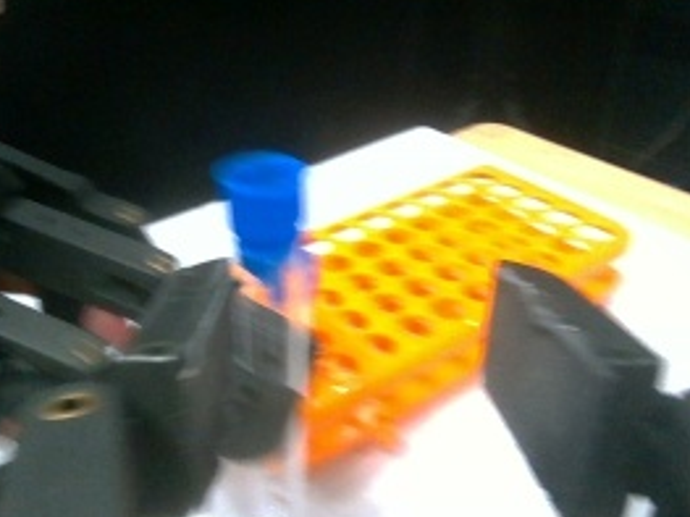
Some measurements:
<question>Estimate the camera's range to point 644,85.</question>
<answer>around 54.3 in</answer>
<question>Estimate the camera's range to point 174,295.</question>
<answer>around 3.4 in</answer>
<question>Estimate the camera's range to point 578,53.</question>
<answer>around 55.9 in</answer>
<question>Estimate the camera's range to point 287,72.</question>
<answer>around 47.5 in</answer>
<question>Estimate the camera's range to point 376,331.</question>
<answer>around 11.0 in</answer>
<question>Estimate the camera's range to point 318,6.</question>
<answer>around 47.7 in</answer>
